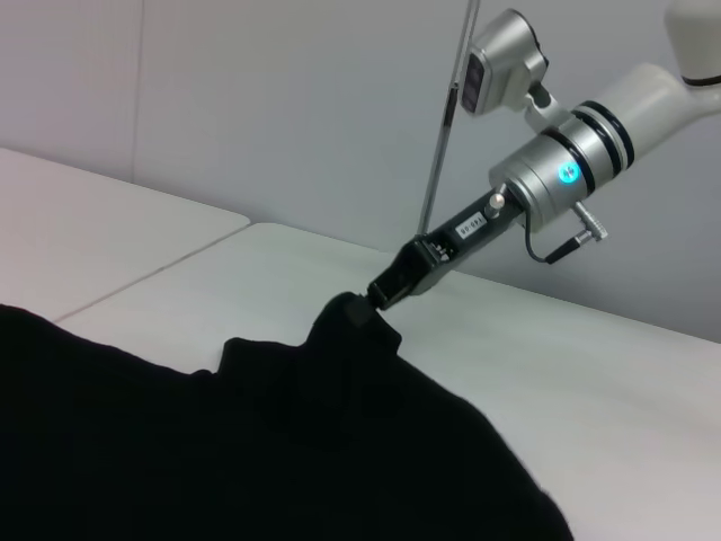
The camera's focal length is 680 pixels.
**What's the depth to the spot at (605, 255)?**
~30.7 inches

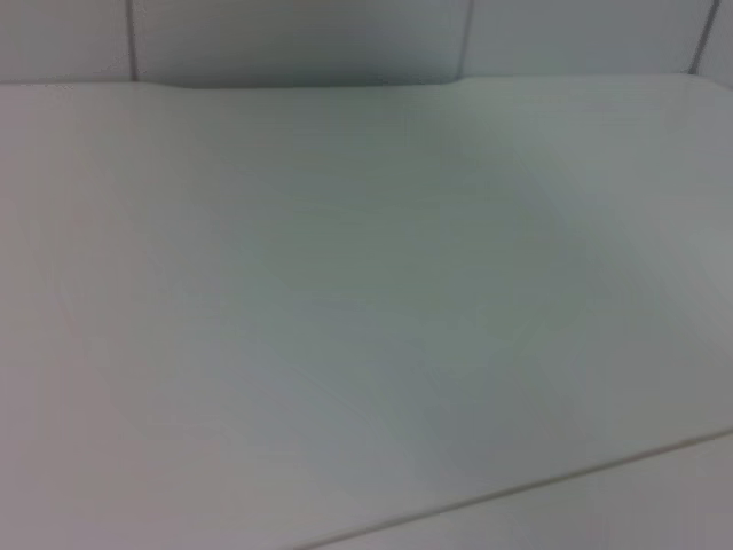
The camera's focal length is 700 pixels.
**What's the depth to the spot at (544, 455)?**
~13.6 inches

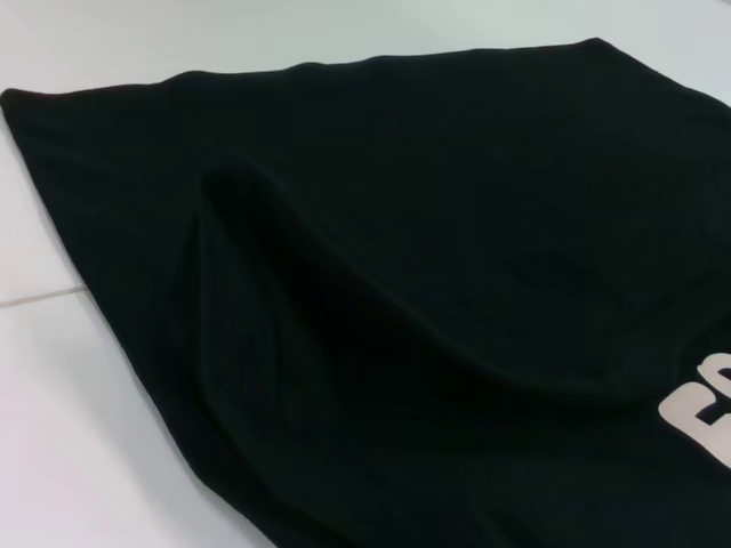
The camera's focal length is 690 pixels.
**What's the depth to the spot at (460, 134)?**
~18.2 inches

